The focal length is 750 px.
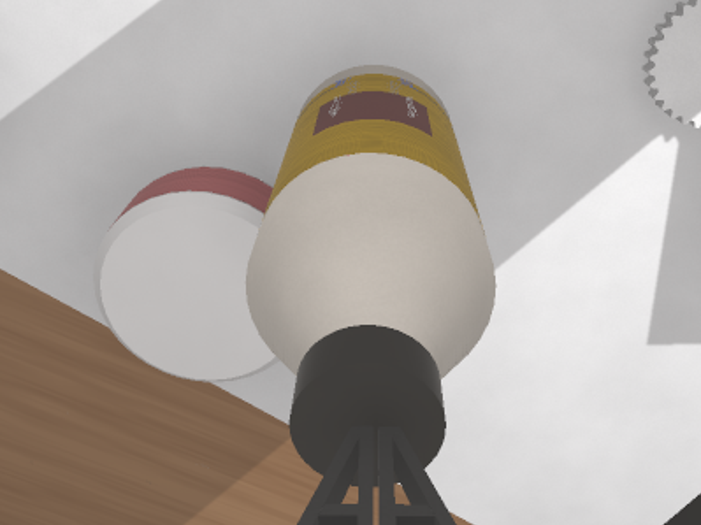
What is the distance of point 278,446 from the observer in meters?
0.37

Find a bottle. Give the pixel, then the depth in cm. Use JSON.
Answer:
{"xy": [371, 264], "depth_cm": 16.1}

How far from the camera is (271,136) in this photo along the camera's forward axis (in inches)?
11.57

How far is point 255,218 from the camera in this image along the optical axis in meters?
0.27

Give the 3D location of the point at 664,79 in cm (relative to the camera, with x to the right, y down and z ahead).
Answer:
(11.6, -6.7, 27.1)

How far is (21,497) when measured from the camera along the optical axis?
1.275ft

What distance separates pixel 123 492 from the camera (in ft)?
1.26

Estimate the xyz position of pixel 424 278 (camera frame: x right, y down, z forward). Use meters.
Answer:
(0.016, 0.003, 0.163)

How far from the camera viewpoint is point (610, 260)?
314 mm

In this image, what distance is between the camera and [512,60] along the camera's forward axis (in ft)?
0.91

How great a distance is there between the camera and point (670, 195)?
300 millimetres

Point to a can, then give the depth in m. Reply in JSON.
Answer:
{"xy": [187, 274], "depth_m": 0.284}
